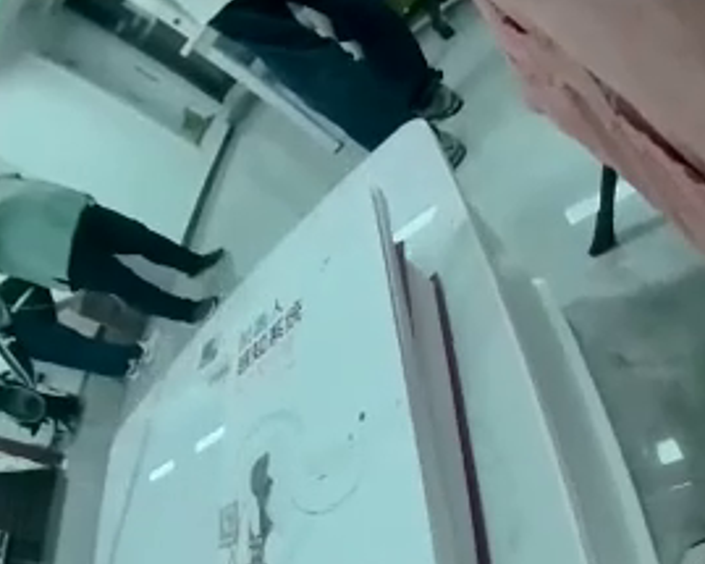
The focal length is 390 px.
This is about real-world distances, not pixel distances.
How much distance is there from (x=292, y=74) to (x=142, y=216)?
2858mm

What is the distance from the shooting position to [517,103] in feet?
3.473

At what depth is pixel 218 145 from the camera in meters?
4.474

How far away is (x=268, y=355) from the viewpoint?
15.73 inches

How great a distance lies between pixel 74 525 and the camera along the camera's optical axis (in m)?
2.444

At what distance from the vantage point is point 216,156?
4356 millimetres

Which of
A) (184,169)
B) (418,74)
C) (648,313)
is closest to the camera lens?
(648,313)

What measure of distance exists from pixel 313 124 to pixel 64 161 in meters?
2.540

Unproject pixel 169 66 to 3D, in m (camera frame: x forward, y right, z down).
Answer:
(4.532, -2.110, -2.576)

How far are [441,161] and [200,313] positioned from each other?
78.38 inches

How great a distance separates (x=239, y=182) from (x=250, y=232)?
2.967 ft

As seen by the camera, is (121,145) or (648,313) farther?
(121,145)

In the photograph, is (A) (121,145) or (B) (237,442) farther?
(A) (121,145)

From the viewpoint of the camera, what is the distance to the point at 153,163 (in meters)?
3.697

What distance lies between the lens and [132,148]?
142.43 inches

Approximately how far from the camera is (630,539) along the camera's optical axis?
0.337 metres

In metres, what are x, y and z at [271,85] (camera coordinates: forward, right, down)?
(1.666, -0.335, -0.814)

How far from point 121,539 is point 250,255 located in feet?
5.456

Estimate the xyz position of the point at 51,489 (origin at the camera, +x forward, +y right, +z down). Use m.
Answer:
(3.723, -3.657, 2.130)

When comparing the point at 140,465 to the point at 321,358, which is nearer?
the point at 321,358

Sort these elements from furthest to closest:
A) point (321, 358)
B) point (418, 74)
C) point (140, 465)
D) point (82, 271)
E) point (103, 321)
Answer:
point (103, 321), point (82, 271), point (418, 74), point (140, 465), point (321, 358)

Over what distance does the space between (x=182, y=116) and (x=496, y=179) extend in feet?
15.016

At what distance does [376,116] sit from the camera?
1.008 metres
